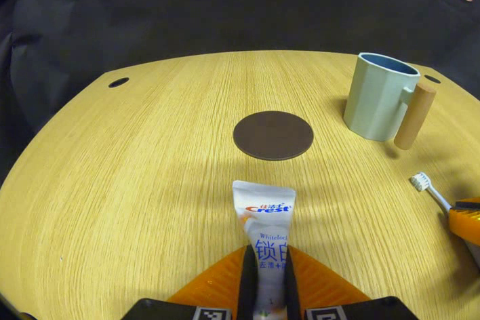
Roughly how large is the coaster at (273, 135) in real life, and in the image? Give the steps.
Real size ~ 8.8 cm
Edges: (232, 135), (313, 135)
Size in the image = 313 - 232 = 81 px
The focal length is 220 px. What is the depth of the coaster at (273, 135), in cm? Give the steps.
Distance = focal length * real size / size in the image = 220 * 8.8 / 81 = 23.9 cm
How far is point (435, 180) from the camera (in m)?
0.185
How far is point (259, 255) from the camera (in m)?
0.120
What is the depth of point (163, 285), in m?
0.120
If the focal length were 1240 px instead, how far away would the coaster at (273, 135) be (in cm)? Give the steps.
Distance = focal length * real size / size in the image = 1240 * 8.8 / 81 = 134.7 cm
